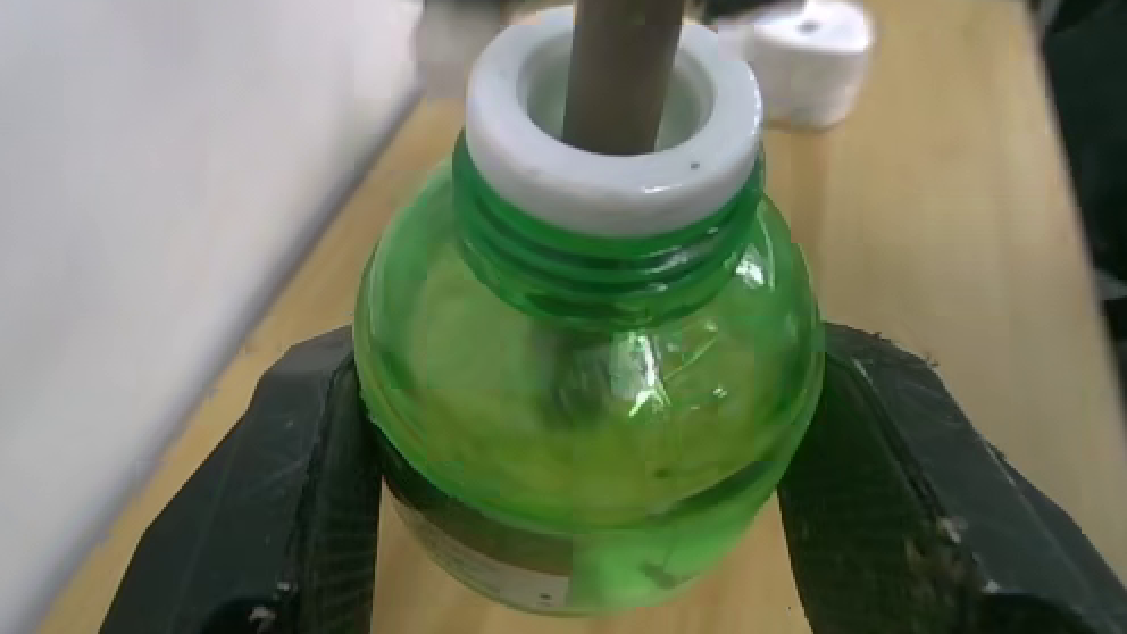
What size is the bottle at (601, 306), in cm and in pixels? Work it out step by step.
Physical span ≈ 3.8 cm
Opposite edges: (358, 372), (799, 253)
Span in pixels = √((799 − 358)² + (372 − 253)²) = 457 px
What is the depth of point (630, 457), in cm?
6.8
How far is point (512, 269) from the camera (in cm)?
6.4
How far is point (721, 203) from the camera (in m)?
0.060
